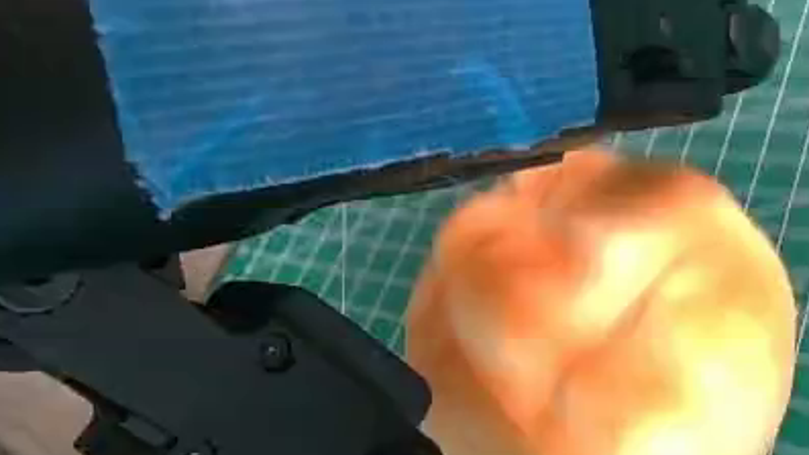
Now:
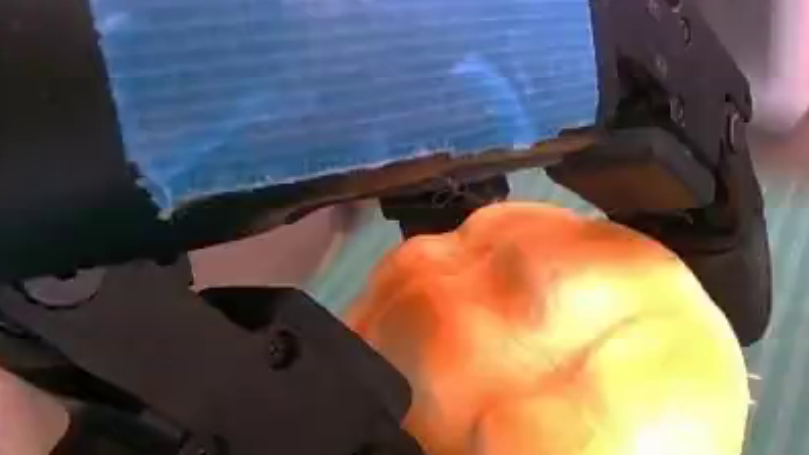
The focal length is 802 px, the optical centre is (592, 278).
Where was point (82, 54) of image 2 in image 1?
on the gripper
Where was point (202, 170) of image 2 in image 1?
on the gripper
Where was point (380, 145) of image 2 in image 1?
on the gripper
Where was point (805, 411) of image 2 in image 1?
out of view
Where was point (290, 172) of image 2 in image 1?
on the gripper
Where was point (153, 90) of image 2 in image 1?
on the gripper
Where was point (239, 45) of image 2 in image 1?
on the gripper
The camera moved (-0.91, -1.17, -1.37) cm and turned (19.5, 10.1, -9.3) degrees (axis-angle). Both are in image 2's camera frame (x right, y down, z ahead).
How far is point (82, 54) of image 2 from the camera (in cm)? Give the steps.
Same point in image 1: it moves with the camera, so can't triangulate
Estimated depth ≈ 5.2 cm
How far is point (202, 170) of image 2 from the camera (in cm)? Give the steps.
Same point in image 1: it moves with the camera, so can't triangulate
Estimated depth ≈ 5.9 cm
